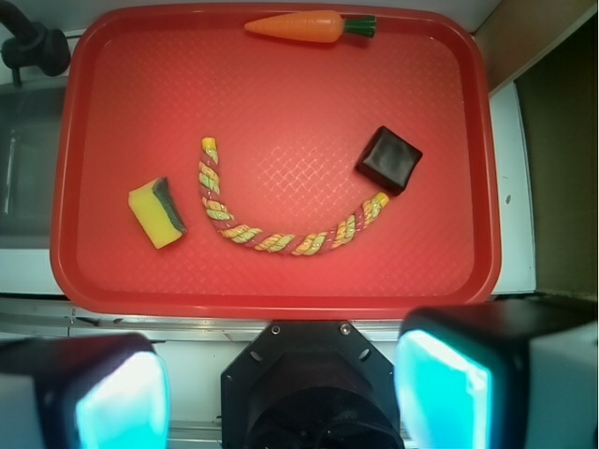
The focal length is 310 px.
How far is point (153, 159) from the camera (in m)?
0.291
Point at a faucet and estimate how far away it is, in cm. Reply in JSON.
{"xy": [33, 48], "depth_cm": 27.6}
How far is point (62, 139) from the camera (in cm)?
27.7
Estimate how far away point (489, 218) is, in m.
0.282
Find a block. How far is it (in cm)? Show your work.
Location: (388, 159)
Endpoints: (366, 146), (410, 175)
Size in the image = sqrt((410 - 366)^2 + (175 - 146)^2) = 53 px
True size ≈ 4.7 cm
Distance = focal length * true size / size in the image = 310 * 4.7 / 53 = 27.5 cm
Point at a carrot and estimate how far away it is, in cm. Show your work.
Location: (309, 24)
Endpoints: (244, 26), (374, 26)
Size in the image = 374 - 244 = 130 px
True size ≈ 12.9 cm
Distance = focal length * true size / size in the image = 310 * 12.9 / 130 = 30.8 cm
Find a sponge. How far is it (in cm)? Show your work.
Location: (157, 211)
Endpoints: (144, 185), (172, 241)
Size in the image = sqrt((172 - 144)^2 + (241 - 185)^2) = 63 px
True size ≈ 5.3 cm
Distance = focal length * true size / size in the image = 310 * 5.3 / 63 = 26.1 cm
